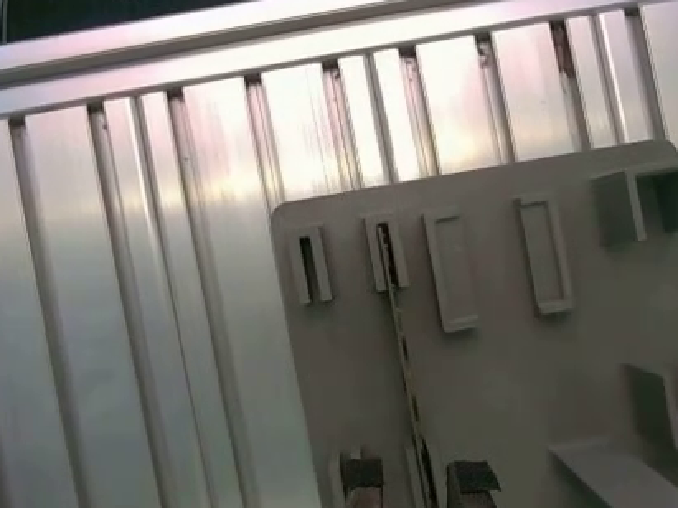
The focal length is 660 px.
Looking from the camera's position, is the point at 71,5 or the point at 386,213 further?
the point at 71,5

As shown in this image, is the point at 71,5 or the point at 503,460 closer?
the point at 503,460

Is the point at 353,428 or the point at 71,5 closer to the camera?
the point at 353,428

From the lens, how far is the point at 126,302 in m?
0.333

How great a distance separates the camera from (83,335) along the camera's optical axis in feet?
1.088

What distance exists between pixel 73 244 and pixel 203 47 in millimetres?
120

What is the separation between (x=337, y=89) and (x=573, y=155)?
0.124 m

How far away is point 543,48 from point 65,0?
106.8cm

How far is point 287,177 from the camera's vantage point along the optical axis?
1.082 feet

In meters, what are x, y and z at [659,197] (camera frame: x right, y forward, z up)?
(0.160, 0.316, 0.028)

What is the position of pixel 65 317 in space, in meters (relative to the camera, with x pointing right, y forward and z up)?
(-0.135, 0.332, -0.031)

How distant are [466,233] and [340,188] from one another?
2.60 inches

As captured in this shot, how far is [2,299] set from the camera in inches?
13.09

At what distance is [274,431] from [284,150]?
0.140 meters

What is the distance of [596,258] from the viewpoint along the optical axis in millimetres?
318

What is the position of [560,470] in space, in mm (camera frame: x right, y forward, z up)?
(109, 319, -107)

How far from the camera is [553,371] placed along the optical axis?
1.044ft

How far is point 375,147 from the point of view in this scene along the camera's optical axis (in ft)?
1.079

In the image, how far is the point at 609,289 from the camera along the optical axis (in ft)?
1.043

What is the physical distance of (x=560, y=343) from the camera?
318 millimetres

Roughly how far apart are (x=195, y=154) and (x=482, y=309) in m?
0.162
